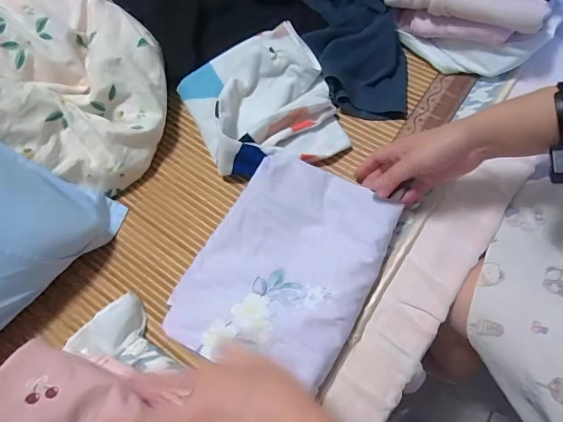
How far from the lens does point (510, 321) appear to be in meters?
0.43

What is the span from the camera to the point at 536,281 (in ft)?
1.45

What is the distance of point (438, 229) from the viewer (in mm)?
486

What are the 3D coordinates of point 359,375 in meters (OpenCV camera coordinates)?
(0.091, 0.186, 0.461)

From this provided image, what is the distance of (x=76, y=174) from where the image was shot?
0.57 m

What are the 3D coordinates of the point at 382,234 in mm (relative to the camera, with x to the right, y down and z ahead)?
(121, 28, 469)

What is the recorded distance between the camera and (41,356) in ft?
1.41

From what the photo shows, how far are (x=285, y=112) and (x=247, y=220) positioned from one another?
0.507ft

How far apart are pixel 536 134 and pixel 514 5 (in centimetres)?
21.5

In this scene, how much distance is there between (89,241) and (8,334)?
0.14 m

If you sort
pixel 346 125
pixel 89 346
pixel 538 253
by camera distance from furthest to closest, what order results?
pixel 346 125 > pixel 89 346 > pixel 538 253

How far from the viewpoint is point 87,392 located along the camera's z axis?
1.370ft

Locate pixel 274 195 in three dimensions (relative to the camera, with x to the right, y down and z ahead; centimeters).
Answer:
(-0.5, -2.0, 51.6)

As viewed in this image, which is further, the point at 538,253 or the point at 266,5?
the point at 266,5

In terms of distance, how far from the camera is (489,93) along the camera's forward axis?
20.80 inches

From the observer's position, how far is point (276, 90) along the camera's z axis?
57.9cm

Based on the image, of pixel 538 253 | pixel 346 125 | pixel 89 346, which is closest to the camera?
pixel 538 253

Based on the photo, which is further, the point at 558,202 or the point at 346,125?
the point at 346,125

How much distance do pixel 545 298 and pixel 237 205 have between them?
393mm

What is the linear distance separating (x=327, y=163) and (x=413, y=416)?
0.64 meters

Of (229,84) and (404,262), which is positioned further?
(229,84)

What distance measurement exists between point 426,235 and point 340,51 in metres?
0.29

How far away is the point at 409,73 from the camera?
592 millimetres
